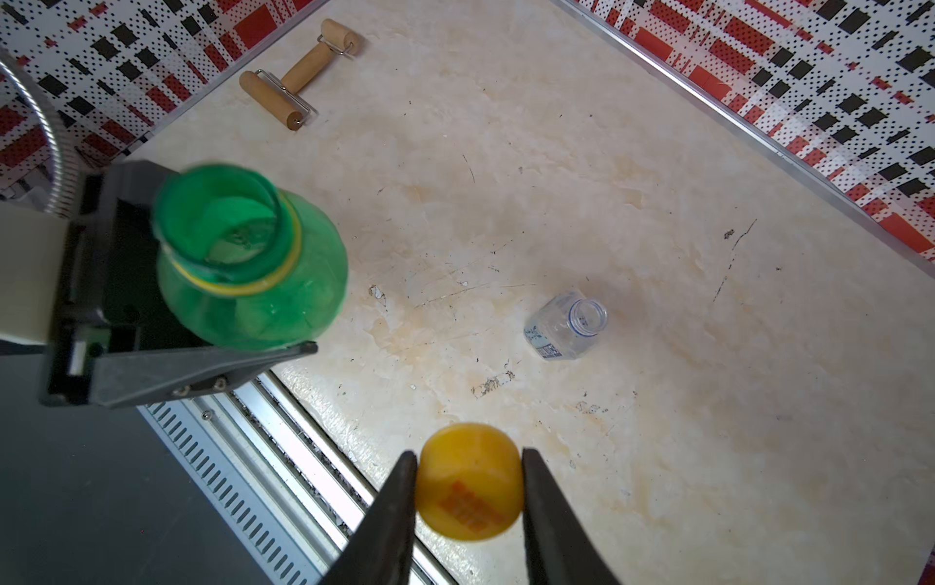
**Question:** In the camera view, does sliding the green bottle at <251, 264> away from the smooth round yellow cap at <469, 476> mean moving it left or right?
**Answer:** Left

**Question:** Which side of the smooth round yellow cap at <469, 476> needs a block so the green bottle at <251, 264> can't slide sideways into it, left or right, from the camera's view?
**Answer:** Left

